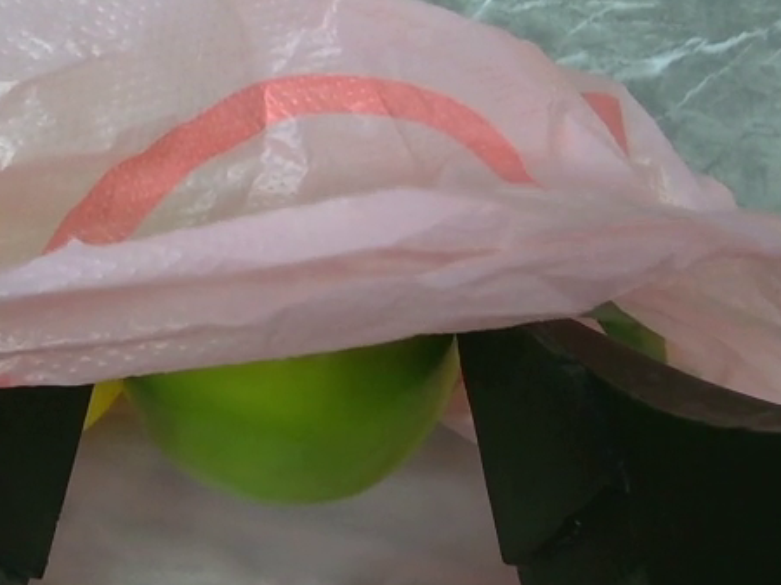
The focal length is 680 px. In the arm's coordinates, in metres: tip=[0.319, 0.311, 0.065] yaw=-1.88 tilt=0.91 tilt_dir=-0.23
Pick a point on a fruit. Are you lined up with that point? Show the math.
Fruit: pixel (290, 412)
Going straight down, the gripper lands at: (279, 275)
Error right in the picture ~ 0.007 m
Error up in the picture ~ -0.019 m
Picture right, in the arm's axes = (cos(yaw), sin(yaw)) = (cos(-1.88), sin(-1.88)) = (-0.304, -0.953)
Picture up, in the arm's axes = (-sin(yaw), cos(yaw)) = (0.953, -0.304)
Move = error right * picture right + error up * picture up = 0.007 * (-0.304, -0.953) + (-0.019) * (0.953, -0.304) = (-0.020, -0.001) m
Goal = tip + move = (0.319, 0.311) + (-0.020, -0.001) = (0.299, 0.310) m
Length of the move = sqrt((-0.020)**2 + (-0.001)**2) = 0.02002 m
Lined up (within 0.02 m)? 0.02002 >= 0.02, so no
